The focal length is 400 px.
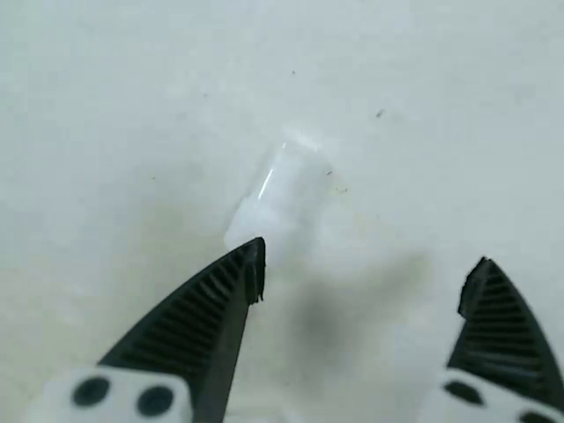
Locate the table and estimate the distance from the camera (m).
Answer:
[107,106], 0.161 m

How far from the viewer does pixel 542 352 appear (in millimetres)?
84

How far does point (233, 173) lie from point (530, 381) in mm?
117

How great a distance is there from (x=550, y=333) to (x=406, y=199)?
73mm

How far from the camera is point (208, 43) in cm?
14.9

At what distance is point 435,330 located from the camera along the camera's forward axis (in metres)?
0.156

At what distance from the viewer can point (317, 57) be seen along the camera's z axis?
143mm

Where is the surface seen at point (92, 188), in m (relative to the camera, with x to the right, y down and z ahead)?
(-0.085, -0.010, 0.170)

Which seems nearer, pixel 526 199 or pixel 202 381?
pixel 202 381

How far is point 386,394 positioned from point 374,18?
14.6 cm

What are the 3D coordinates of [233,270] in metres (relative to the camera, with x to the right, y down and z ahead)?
(-0.017, 0.018, 0.119)

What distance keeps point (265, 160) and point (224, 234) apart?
36 millimetres

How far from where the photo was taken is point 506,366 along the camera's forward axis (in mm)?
81

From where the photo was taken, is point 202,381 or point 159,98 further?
point 159,98

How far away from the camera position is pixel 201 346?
9.0 cm

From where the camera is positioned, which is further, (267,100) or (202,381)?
(267,100)

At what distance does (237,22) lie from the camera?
145mm

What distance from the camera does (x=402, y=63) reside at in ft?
0.452
